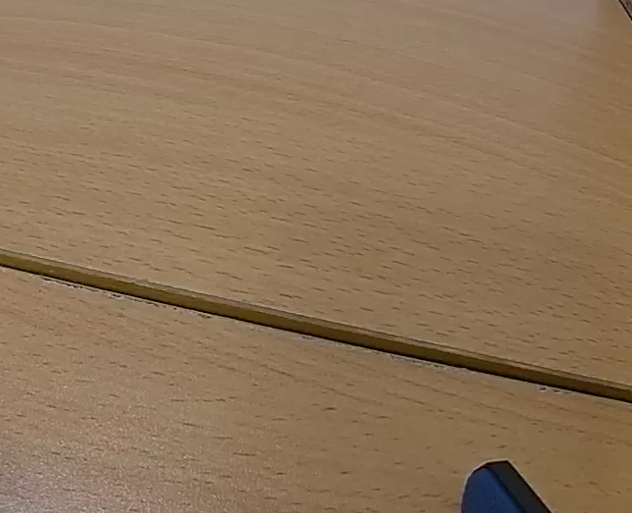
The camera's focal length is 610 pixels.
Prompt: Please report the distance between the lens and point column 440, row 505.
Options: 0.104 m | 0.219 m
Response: 0.104 m

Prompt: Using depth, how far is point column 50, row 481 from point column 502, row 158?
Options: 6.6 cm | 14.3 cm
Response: 14.3 cm

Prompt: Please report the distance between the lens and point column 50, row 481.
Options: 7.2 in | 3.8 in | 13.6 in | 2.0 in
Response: 3.8 in

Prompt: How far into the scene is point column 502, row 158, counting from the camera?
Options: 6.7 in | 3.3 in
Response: 6.7 in

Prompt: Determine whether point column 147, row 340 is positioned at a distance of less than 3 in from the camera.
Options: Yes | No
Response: No

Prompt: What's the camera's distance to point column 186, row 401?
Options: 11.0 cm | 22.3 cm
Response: 11.0 cm

